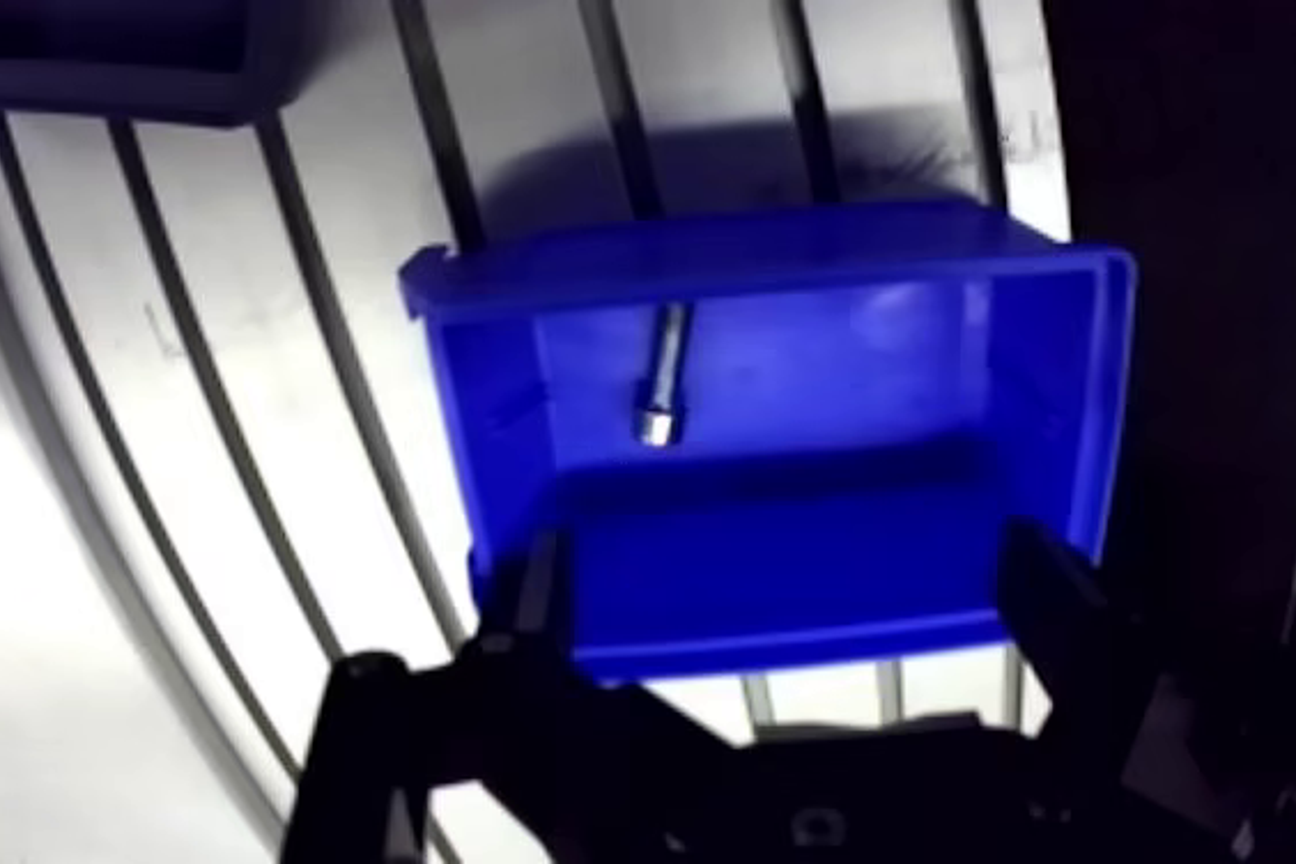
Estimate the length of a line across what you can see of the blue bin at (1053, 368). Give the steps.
Real span ≈ 11.4 cm
Edge pixels: (761, 214), (808, 664)
Apparent span = √((808 − 761)² + (664 − 214)²) = 452 px
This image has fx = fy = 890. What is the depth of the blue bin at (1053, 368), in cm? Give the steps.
Distance = focal length × real span ÷ apparent span = 890 × 11.4 ÷ 452 = 22.4 cm
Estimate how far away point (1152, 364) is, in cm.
122.5
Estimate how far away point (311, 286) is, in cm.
25.4
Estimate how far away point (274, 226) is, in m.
0.242
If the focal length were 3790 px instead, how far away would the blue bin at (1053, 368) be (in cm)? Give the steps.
Distance = focal length × real span ÷ apparent span = 3790 × 11.4 ÷ 452 = 95.6 cm
